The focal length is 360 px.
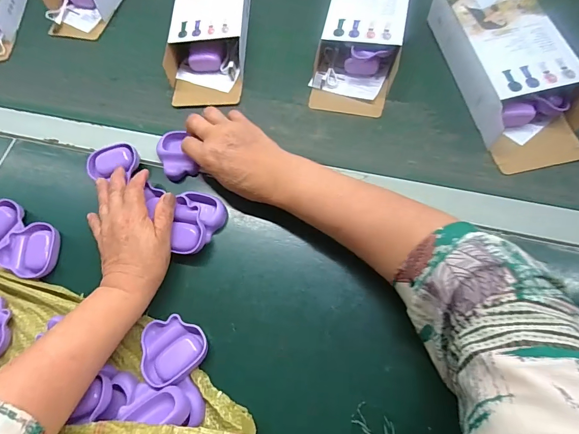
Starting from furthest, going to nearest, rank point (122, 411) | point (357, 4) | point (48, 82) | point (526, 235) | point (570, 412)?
point (48, 82), point (357, 4), point (526, 235), point (122, 411), point (570, 412)

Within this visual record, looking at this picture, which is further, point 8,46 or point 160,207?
point 8,46

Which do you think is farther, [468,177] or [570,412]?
[468,177]

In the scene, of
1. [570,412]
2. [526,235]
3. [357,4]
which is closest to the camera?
[570,412]

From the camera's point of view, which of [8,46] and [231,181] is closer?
[231,181]

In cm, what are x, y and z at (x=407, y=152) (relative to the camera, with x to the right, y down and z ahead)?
(13.8, -7.6, 42.1)

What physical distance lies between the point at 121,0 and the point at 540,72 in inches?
23.24

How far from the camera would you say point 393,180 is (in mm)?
404

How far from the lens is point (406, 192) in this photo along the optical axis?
15.55 inches

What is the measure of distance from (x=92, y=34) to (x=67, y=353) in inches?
18.93

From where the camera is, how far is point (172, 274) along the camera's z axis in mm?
395

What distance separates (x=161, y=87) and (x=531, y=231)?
48.5 centimetres

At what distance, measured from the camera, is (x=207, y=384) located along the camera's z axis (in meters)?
0.346

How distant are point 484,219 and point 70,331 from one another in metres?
0.404

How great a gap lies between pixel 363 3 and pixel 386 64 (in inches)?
3.09

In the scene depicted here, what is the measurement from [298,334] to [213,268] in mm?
115

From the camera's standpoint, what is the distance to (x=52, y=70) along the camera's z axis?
522mm

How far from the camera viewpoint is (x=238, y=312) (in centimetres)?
37.3

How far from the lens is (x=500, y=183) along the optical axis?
15.30 inches

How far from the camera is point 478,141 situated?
410mm

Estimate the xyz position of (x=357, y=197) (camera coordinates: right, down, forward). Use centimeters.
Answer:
(6.2, -1.8, 33.1)

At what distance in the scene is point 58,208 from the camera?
1.410 feet

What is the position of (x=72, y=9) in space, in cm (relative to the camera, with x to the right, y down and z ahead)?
(-34.6, -33.2, 56.5)
